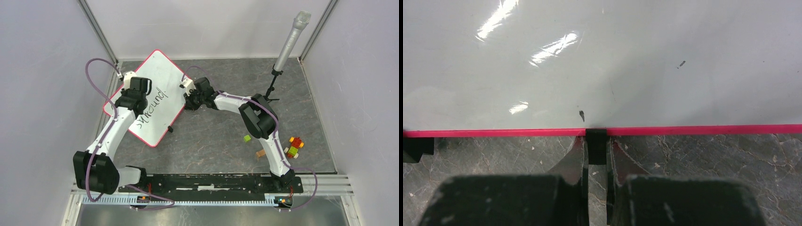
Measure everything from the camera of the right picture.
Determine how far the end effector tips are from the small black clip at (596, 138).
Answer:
2.3 cm
